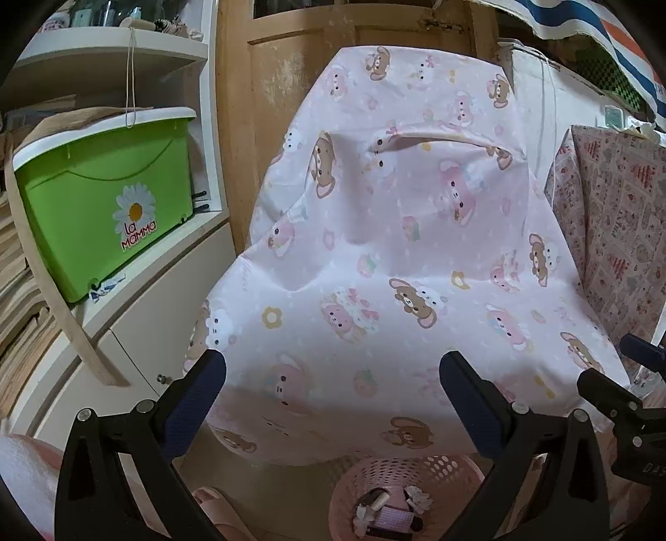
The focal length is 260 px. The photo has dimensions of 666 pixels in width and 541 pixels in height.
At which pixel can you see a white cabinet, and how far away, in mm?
[137,333], 352 mm

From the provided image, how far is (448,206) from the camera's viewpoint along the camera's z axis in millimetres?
299

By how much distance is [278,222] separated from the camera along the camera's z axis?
0.304m

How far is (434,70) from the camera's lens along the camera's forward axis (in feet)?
1.228

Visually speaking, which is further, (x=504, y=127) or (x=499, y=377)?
(x=504, y=127)

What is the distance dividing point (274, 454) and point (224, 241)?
520 mm

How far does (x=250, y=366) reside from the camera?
0.765 feet

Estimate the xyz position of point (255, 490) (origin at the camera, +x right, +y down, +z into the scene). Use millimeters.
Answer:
(-171, 482, 410)

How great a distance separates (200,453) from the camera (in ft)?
1.539

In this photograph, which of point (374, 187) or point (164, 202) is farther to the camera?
point (164, 202)

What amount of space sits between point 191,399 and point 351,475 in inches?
13.70

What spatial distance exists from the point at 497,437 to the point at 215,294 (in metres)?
0.302

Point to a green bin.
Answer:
[108,199]

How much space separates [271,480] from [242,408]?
15.27 inches

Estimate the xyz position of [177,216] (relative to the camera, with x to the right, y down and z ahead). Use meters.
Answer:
(-0.358, -0.142, 0.506)

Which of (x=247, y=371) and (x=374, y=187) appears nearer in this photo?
(x=247, y=371)

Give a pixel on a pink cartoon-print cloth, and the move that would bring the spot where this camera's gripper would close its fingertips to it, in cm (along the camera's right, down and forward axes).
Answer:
[396,266], offset (9.0, -5.0, 21.8)

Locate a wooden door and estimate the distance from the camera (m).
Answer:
(283, 75), 0.546 m

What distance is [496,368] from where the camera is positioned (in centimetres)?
21.4

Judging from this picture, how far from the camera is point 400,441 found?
0.217 meters

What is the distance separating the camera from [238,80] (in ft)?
1.822
